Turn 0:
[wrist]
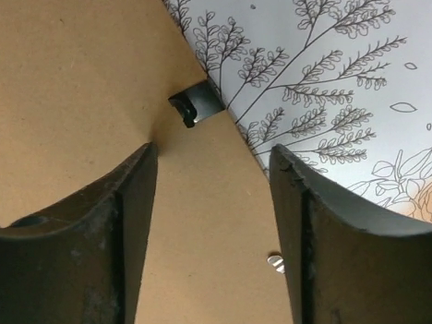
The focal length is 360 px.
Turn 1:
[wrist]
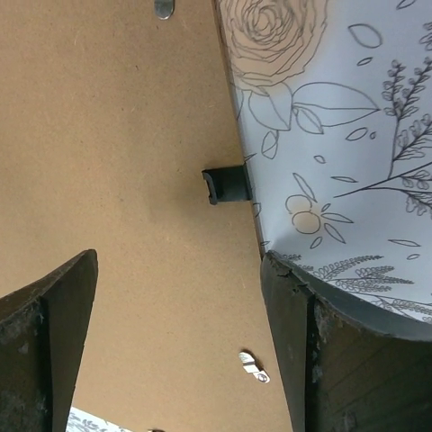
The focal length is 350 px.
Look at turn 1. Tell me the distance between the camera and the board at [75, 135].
6.8 inches.
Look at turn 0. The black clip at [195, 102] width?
0.7 inches.
